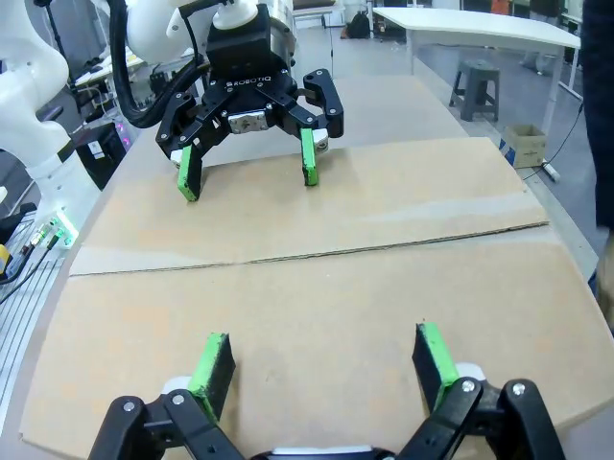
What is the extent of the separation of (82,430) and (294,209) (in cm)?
18.8

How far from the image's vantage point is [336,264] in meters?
0.183

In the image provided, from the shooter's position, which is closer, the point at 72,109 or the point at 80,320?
the point at 80,320

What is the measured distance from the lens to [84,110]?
2.607 meters

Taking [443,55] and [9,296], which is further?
[443,55]

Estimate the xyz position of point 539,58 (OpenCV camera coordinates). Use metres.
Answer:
(2.668, -2.065, 2.985)

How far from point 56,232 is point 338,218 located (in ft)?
2.111

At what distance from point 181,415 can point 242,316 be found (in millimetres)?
76

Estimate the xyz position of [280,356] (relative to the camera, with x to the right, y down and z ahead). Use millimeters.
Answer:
(-12, 53, 148)

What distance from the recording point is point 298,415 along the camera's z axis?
12.8cm

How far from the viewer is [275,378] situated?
14.1cm

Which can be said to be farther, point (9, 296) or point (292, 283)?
point (9, 296)

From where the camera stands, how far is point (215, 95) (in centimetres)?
27.0

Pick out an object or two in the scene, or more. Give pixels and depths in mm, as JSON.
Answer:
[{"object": "box", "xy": [525, 147], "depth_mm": 1665}]

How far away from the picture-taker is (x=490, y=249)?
0.572 ft

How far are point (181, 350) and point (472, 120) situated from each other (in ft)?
8.259

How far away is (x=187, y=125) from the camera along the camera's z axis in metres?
0.280

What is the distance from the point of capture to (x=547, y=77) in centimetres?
289.7
